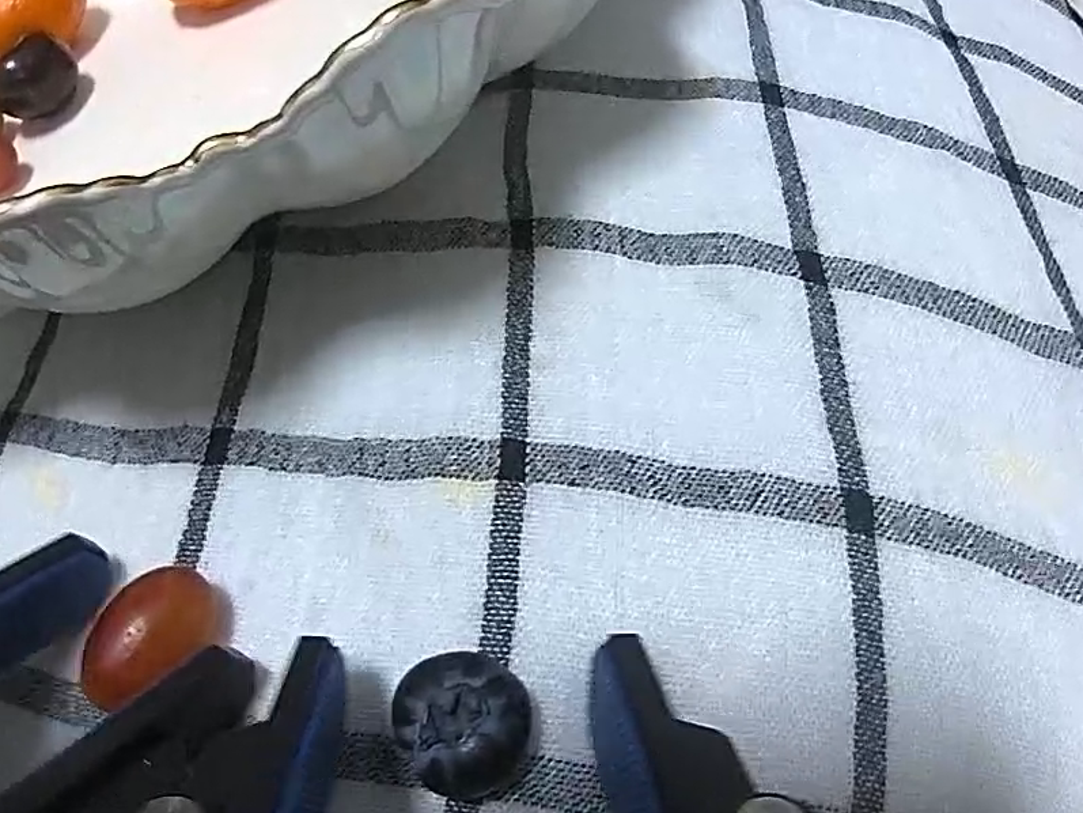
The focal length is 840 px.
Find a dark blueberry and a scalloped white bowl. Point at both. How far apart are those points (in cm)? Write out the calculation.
Dark blueberry: pixel (462, 725), depth: about 11.4 cm
Scalloped white bowl: pixel (320, 137), depth: about 12.2 cm
Offset in the image plane: about 8.9 cm
Depth offset = 12.2 - 11.4 = 0.8 cm
Total distance = sqrt(offset in the image plane^2 + depth offset^2) = sqrt(8.9^2 + 0.8^2) = 8.9 cm
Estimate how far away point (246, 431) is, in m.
0.160
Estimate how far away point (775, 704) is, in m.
0.117
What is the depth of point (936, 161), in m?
0.161
